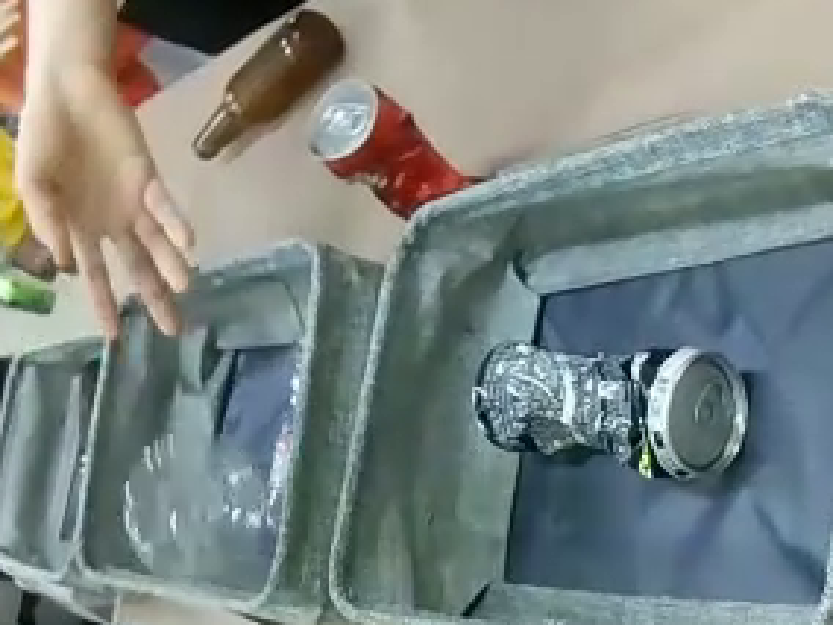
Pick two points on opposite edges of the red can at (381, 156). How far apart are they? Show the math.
Real size ~ 4.5 cm
Edges: (358, 180), (414, 124)
Size in pixels = sqrt((414 - 358)**2 + (180 - 124)**2) = 79 px
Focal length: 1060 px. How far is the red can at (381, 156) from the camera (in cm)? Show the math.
Distance = focal length * real size / size in pixels = 1060 * 4.5 / 79 = 60.4 cm
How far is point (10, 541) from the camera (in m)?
1.019
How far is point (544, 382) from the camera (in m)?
0.491
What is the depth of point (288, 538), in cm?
56.5
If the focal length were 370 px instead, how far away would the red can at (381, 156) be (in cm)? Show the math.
Distance = focal length * real size / size in pixels = 370 * 4.5 / 79 = 21.1 cm
